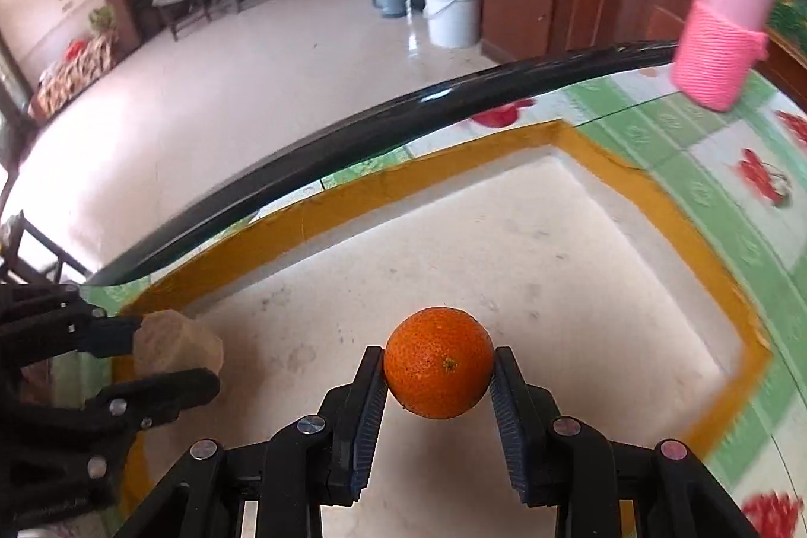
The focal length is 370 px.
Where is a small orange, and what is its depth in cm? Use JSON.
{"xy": [438, 355], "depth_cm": 9.8}
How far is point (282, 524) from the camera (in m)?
0.047
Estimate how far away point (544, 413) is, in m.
0.080
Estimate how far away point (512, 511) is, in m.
0.128
